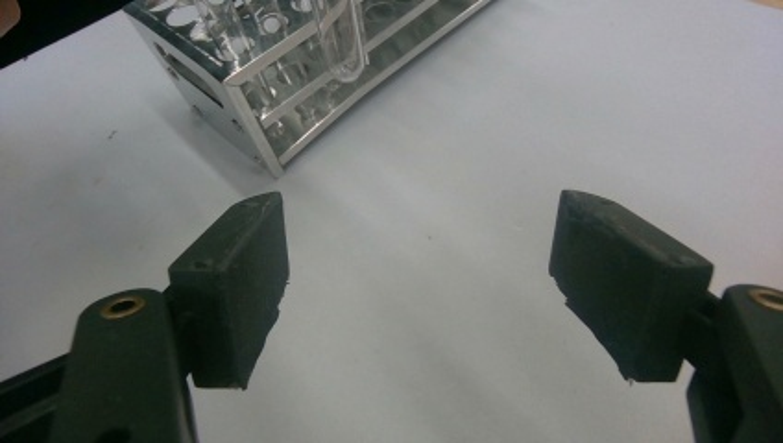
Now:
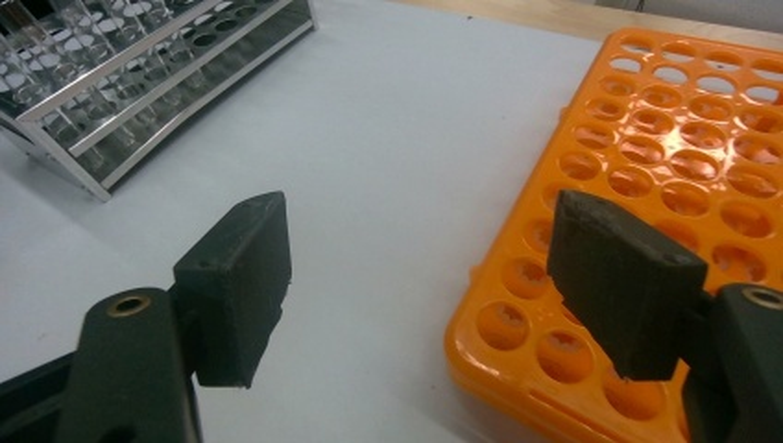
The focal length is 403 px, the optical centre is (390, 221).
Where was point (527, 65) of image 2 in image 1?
out of view
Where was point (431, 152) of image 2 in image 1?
[686, 183]
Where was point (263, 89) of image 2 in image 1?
[451, 62]
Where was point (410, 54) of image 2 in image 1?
[641, 40]
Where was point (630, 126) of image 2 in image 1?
out of view
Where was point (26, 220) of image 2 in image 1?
[194, 186]
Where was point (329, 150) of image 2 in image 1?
[546, 157]
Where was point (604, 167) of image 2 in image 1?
out of view
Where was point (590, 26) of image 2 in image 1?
out of view
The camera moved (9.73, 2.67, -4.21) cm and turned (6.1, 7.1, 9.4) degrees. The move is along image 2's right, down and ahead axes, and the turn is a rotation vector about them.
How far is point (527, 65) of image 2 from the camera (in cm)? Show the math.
In image 1: out of view, so can't triangulate
Depth by eye ≈ 31.7 cm
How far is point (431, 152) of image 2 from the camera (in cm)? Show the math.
In image 1: (686, 183)
Lens distortion: small
Corrected for the turn = (686, 183) rotated by (-6.1, -7.1, -9.4) degrees = (607, 187)
Shift in x = 607 − 431 = 176 px
Pixels from centre = 607 − 390 = 217 px
Depth = (focal length × move right − pixels from centre × move ahead) / shift = (403 × 9.73 − 217 × (-4.21)) / 176 = (3921.19 − (-913.57)) / 176 = 4834.76 / 176 = 27.5 cm
